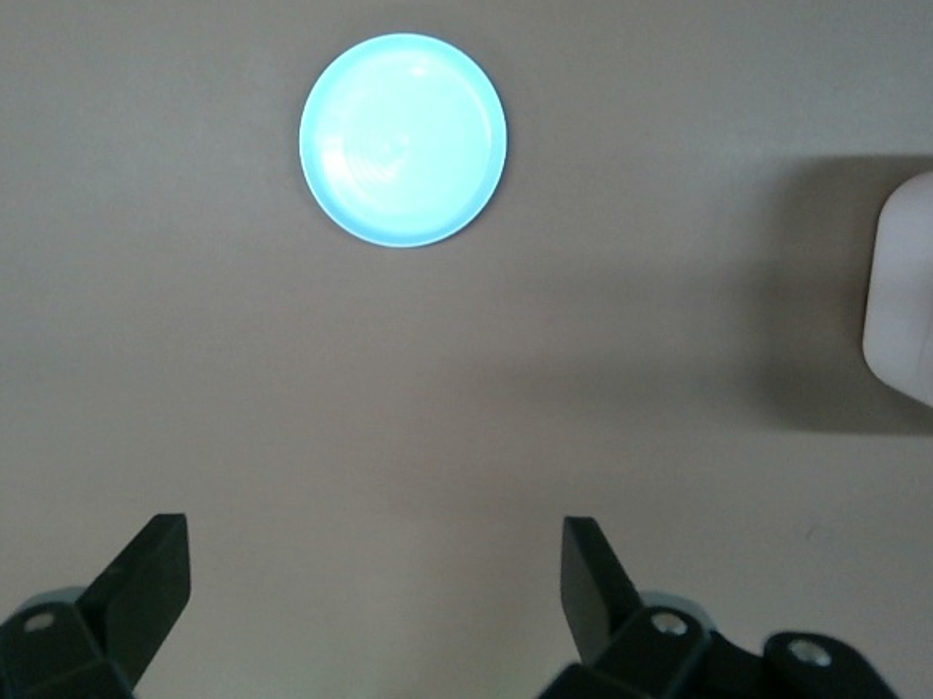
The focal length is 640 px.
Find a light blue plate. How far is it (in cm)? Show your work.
Pixel: (403, 126)
Edges: (403, 35), (403, 246)
Size in the image = 246 - 35 = 211 px
True size ≈ 18.5 cm
Depth = focal length × true size / size in the image = 640 × 18.5 / 211 = 56.1 cm
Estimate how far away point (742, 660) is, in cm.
10.3
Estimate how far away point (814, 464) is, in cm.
61.0
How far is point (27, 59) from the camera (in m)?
0.59
